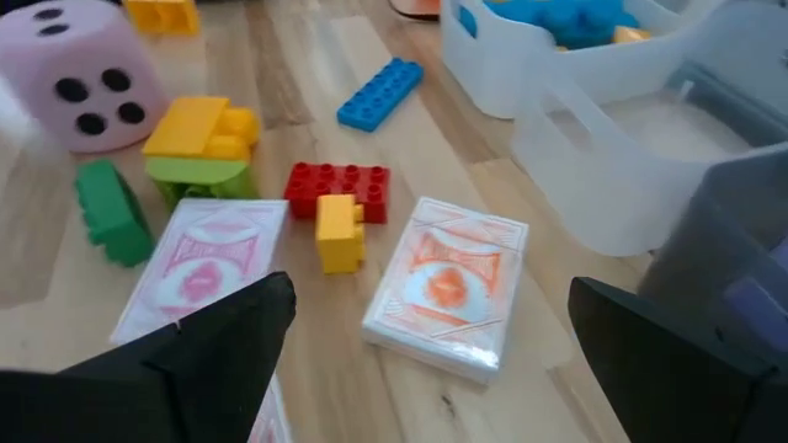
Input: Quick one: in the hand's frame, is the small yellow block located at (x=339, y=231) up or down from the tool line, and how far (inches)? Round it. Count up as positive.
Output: -1
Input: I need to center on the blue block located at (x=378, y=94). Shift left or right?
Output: left
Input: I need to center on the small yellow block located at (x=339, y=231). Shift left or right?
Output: left
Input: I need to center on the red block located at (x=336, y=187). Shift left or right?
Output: left
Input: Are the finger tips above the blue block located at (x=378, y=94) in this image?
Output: no
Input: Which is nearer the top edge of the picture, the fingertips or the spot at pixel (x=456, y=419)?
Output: the fingertips
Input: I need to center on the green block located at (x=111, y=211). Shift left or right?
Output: left
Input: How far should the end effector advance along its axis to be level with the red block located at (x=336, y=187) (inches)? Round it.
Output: 6
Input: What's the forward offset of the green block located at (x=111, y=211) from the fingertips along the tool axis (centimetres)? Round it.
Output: 11
